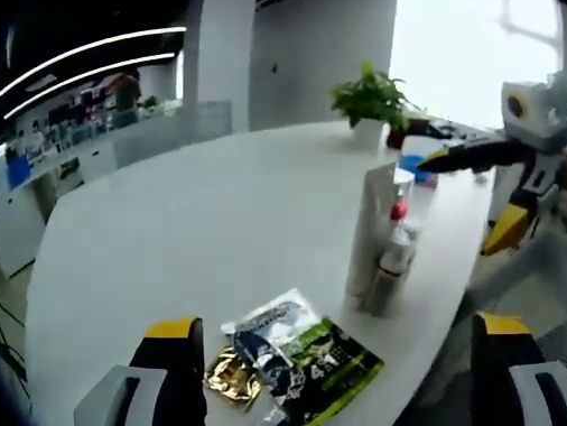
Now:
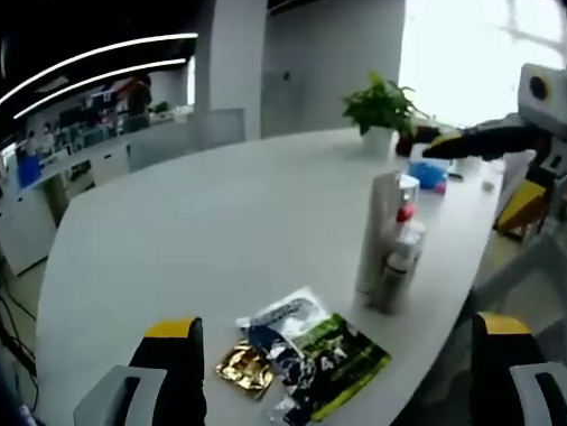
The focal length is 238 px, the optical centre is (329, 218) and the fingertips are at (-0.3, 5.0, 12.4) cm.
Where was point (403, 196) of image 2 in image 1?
[398, 192]
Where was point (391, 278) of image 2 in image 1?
[384, 281]
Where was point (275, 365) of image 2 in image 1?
[262, 374]
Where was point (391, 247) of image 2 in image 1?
[384, 247]
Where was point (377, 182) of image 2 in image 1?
[369, 176]
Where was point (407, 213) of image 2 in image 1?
[401, 210]
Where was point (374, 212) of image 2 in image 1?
[367, 209]
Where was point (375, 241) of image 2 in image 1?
[368, 241]
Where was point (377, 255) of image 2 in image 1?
[369, 255]
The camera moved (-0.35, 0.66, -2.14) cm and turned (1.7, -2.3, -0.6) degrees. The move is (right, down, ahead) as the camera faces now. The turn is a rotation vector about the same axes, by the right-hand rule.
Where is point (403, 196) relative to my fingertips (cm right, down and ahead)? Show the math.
In image 1: (398, 192)
Lens distortion: small
With the camera's turn undone = (398, 192) rotated by (-1.7, 2.3, 0.6) degrees = (409, 200)
Shift in x = 409 - 403 = 6 px, too small to triangulate
Depth ~ 27.1 cm
Right of the camera ~ 8.7 cm
Down from the camera ~ -2.5 cm
Offset = (right, down, depth) - fingertips = (8.7, -2.5, 27.1) - (-0.3, 5.0, 12.4) = (9.0, -7.5, 14.7) cm
Between the fingers? no
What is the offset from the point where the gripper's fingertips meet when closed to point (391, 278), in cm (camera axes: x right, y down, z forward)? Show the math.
In image 1: (384, 281)
Lens distortion: small
With the camera's turn undone = (384, 281) rotated by (-1.7, 2.3, 0.6) degrees = (394, 290)
Shift in y = 290 - 278 = 12 px
Pixels from centre = 290 - 218 = 72 px
Depth = (focal length * move down - pixels from centre * move ahead) / shift = (238 * 0.66 - 72 * (-2.14)) / 12 = (157.08 - (-154.08)) / 12 = 311.16 / 12 = 25.9 cm
Right of the camera ~ 7.0 cm
Down from the camera ~ 6.9 cm
Offset = (right, down, depth) - fingertips = (7.0, 6.9, 25.9) - (-0.3, 5.0, 12.4) = (7.3, 1.9, 13.5) cm
Between the fingers? no
